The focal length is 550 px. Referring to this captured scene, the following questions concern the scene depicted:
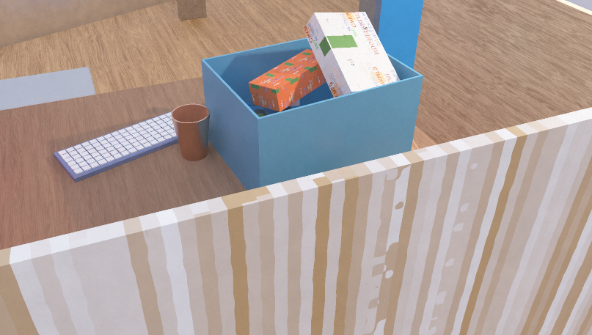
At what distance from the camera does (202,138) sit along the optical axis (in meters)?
1.268

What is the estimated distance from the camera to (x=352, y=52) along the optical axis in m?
1.211

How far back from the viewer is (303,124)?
1097 millimetres

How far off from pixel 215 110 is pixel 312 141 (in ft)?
0.861

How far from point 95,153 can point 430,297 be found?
0.894m

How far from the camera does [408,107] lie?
48.16 inches

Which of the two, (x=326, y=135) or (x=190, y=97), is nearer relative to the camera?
(x=326, y=135)

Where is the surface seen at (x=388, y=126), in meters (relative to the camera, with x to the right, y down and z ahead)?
(0.207, -0.092, 1.224)

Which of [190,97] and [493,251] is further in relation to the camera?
[190,97]

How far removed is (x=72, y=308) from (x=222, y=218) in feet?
0.506

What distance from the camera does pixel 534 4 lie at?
141.1 centimetres

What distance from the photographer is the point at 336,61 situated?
1179mm

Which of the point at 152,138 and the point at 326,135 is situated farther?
the point at 152,138

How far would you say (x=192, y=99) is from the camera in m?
1.547

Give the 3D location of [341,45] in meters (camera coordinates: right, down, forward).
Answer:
(0.100, -0.269, 1.206)

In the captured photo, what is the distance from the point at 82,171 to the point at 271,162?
0.452 m

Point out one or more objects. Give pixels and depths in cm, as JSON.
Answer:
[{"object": "box", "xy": [287, 82], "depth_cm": 118.1}, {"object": "cup", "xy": [192, 132], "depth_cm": 124.2}, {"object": "keyboard", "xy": [117, 147], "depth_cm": 131.3}]

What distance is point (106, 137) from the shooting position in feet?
4.425
